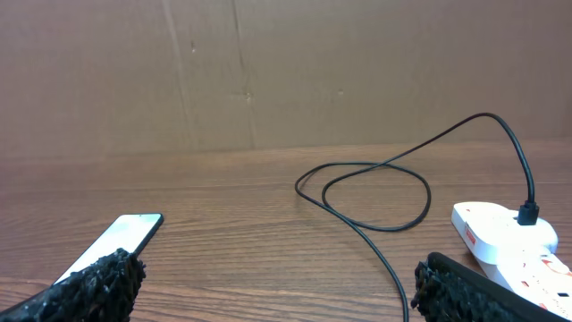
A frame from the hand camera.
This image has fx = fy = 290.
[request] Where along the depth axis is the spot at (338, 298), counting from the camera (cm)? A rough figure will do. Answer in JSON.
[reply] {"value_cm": 29}
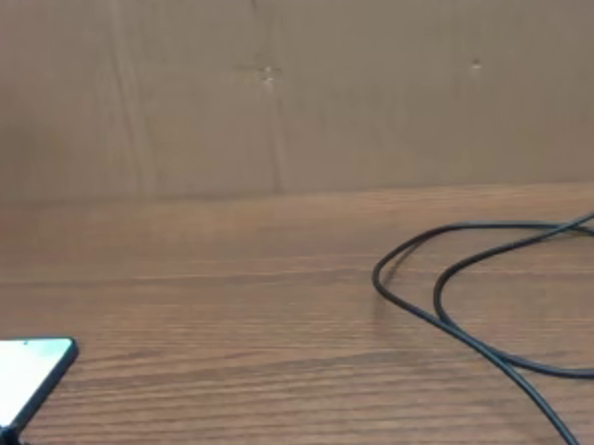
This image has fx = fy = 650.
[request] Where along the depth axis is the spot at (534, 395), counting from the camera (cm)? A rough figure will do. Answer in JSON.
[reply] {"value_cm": 33}
